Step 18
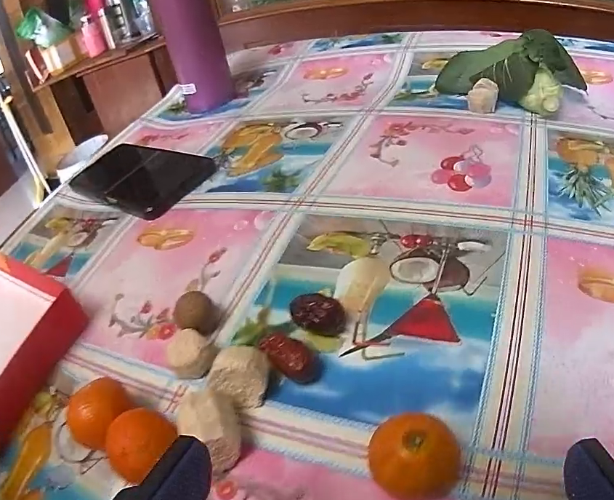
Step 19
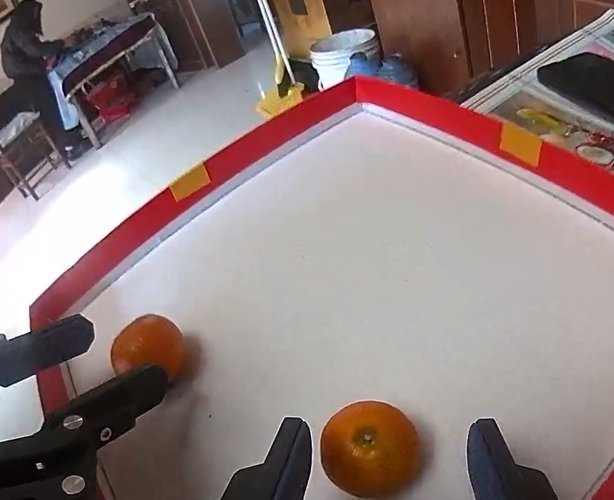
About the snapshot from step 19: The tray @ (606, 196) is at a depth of 0.173 m.
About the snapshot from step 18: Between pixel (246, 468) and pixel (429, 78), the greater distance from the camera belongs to pixel (429, 78).
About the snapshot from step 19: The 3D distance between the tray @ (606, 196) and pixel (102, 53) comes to 3.634 m.
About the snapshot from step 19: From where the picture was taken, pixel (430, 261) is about 0.194 m away.
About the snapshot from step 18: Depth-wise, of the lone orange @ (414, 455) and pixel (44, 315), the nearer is the lone orange @ (414, 455).
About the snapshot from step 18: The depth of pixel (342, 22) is 1.191 m.
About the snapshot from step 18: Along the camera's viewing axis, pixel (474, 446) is 0.147 m out.
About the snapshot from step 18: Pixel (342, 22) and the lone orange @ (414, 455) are 1.294 m apart.
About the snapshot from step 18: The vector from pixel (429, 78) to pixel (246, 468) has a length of 0.408 m.
